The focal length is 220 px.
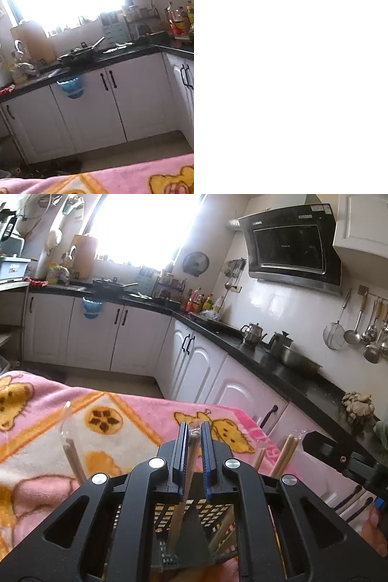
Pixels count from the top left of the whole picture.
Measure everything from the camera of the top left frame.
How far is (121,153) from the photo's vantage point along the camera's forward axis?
1648 mm

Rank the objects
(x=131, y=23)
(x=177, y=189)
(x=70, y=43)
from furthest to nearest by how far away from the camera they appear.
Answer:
1. (x=70, y=43)
2. (x=131, y=23)
3. (x=177, y=189)

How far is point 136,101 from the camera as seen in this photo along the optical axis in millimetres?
1568

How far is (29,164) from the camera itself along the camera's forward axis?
68.64 inches

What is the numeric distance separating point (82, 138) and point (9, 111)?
61.1 centimetres

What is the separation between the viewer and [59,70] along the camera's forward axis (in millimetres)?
1733

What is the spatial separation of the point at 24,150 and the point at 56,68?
2.607ft

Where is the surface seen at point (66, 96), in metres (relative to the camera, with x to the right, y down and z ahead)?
(-0.215, -0.002, 1.587)

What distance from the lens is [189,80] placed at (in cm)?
106.5

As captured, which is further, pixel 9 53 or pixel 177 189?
pixel 9 53

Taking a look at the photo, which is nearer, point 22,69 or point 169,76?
point 169,76

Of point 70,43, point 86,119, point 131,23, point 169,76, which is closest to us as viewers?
point 169,76

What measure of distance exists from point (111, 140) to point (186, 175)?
1.25m

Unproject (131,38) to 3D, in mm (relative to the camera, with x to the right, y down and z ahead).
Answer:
(315, -524, 1931)

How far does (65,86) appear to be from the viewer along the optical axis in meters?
1.48

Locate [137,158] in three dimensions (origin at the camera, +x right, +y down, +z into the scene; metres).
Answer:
(0.295, 0.416, 1.521)

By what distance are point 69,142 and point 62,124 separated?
0.16 meters

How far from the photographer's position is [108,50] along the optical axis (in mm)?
1842

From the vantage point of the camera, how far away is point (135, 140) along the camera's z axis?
5.462 ft

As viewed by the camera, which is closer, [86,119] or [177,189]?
[177,189]

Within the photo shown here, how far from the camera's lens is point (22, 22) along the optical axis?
1992mm

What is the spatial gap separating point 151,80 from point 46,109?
782 mm

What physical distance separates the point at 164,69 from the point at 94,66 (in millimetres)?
479
